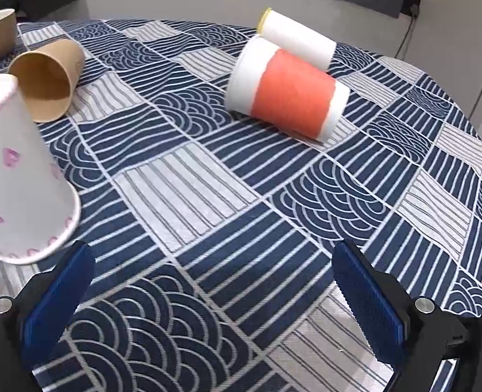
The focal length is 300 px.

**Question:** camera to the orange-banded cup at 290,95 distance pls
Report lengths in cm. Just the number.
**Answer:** 21.6

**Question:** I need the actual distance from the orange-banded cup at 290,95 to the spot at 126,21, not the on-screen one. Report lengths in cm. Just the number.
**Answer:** 38.1

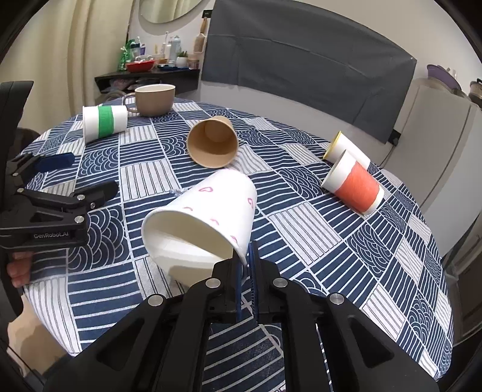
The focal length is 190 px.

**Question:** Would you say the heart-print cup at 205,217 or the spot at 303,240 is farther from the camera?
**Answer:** spot at 303,240

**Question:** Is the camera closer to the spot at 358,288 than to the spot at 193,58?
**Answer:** Yes

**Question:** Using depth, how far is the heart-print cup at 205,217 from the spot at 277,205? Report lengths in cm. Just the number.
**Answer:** 14.9

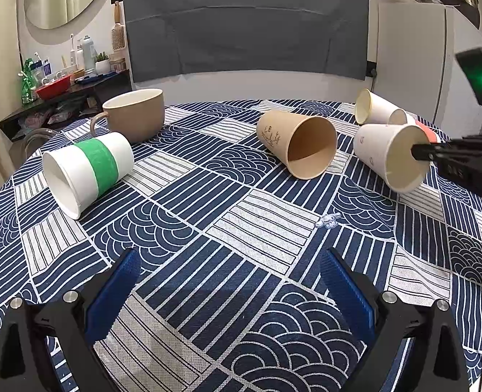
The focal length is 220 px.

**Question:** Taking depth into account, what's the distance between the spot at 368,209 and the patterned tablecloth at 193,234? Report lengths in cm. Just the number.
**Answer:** 16.9

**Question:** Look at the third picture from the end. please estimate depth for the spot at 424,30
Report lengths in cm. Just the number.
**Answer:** 74.0

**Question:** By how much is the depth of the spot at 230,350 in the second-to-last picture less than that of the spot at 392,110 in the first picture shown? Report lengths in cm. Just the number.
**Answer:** 22.0

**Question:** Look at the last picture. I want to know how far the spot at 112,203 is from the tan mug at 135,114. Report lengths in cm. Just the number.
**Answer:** 14.1

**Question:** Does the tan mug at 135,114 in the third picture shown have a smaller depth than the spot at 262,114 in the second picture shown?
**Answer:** Yes

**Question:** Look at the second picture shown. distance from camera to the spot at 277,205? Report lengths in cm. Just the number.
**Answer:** 22.8

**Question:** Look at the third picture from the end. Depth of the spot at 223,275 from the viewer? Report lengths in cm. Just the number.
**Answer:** 16.2

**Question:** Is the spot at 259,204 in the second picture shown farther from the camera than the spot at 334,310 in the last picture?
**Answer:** Yes

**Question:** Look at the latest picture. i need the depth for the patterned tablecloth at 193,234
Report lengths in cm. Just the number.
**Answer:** 17.6

